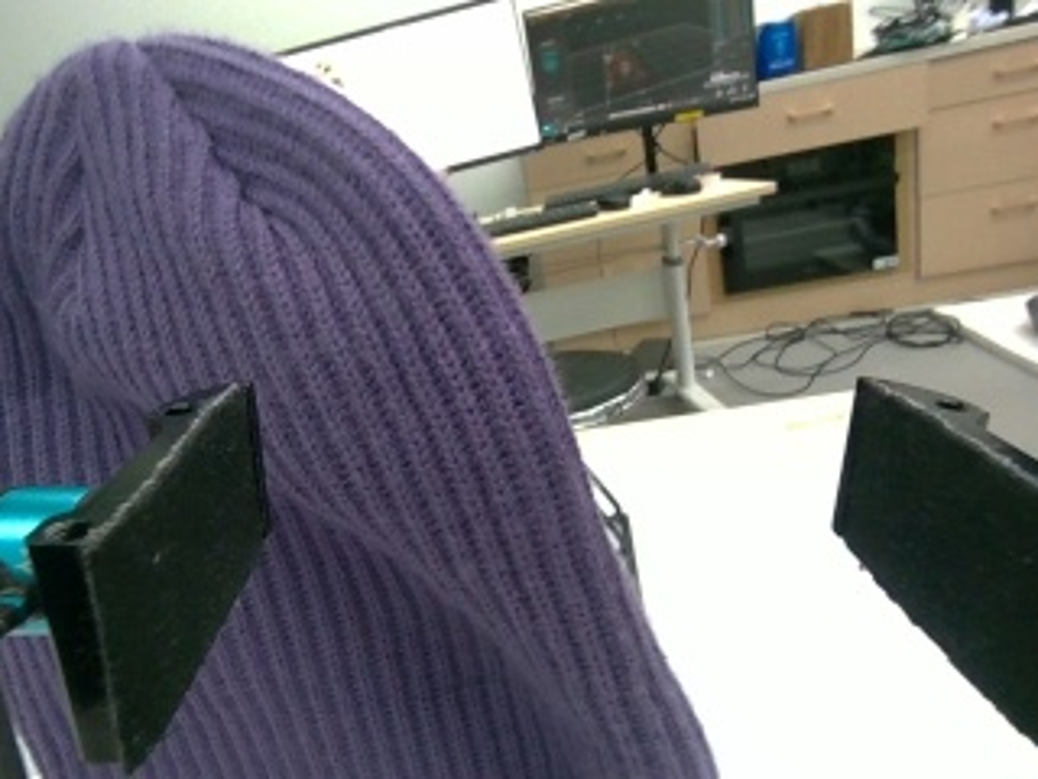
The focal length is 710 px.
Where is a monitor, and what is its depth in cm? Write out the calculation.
Position in the image: (640, 63)
Edge pixels: (534, 75), (752, 43)
Span in pixels = √((752 - 534)² + (75 - 43)²) = 220 px
Actual span ≈ 52.6 cm
Distance = focal length × actual span / span in pixels = 710 × 52.6 / 220 = 169.8 cm
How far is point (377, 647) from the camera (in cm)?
17.6
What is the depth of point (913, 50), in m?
2.251
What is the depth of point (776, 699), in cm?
23.4
